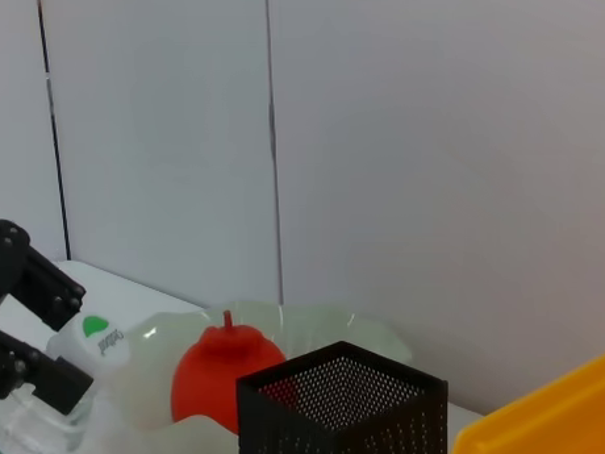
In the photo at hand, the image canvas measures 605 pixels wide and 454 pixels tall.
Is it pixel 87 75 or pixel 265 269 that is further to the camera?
pixel 87 75

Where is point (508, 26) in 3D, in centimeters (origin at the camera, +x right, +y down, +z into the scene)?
(12.9, -12.6, 50.6)

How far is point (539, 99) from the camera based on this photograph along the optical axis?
0.501 metres

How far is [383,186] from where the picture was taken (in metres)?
0.608

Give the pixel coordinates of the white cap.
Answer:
(101,340)

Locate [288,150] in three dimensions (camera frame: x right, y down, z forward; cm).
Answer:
(-1.2, -6.5, 67.7)

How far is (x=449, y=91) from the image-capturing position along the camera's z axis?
1.796 ft

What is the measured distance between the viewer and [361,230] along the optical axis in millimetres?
636

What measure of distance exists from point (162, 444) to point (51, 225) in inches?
23.75

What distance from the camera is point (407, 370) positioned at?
0.390m

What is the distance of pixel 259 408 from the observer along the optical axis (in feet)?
1.197

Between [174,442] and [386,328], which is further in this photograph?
[386,328]

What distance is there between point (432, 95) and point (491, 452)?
31.1cm

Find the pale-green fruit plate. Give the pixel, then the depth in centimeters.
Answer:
[304,327], 63.5 centimeters

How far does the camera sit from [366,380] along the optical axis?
41.3 cm

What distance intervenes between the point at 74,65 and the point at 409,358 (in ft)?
1.859

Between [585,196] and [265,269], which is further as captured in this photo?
[265,269]

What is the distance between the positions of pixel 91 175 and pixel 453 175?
1.712 ft

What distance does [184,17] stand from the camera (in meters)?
0.741
